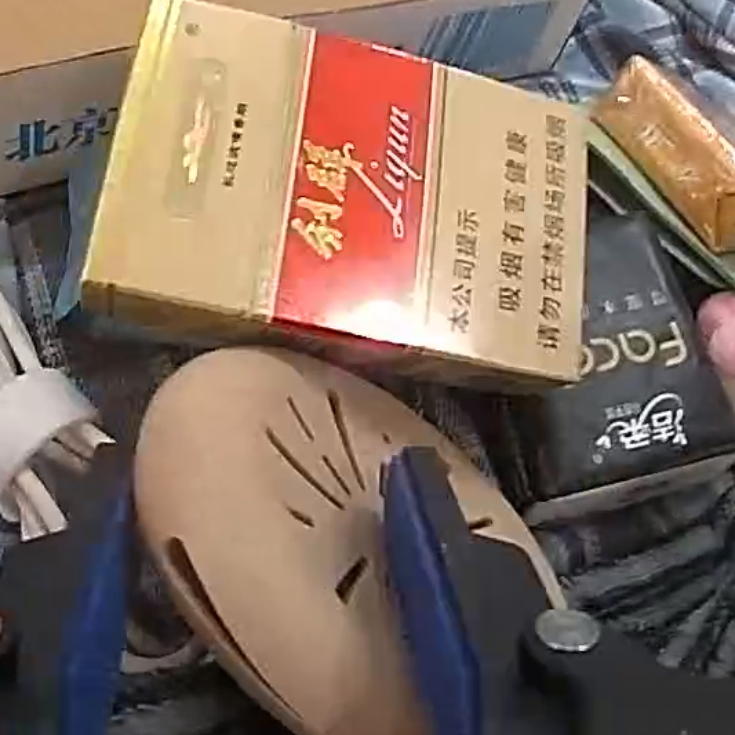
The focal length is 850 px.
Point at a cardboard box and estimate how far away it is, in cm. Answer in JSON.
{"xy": [301, 185], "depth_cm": 13.4}
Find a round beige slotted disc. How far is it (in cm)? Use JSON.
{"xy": [262, 452], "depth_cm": 11.4}
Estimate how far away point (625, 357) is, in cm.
16.4
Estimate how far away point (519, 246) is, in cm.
13.8
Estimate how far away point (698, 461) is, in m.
0.151
